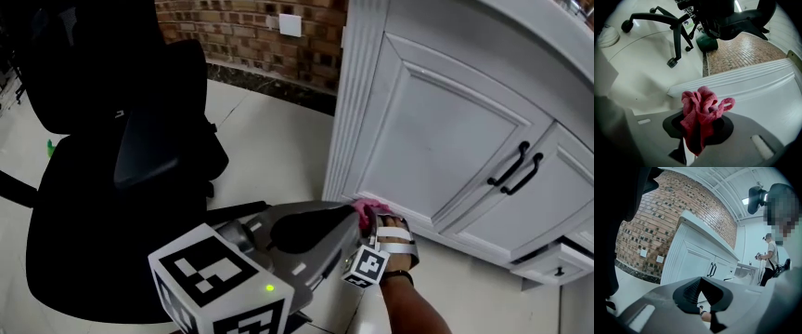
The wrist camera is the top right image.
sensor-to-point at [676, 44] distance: 25 cm
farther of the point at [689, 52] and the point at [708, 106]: the point at [689, 52]
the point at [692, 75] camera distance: 56 cm
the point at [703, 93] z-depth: 10 cm
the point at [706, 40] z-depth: 109 cm
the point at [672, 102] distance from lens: 26 cm
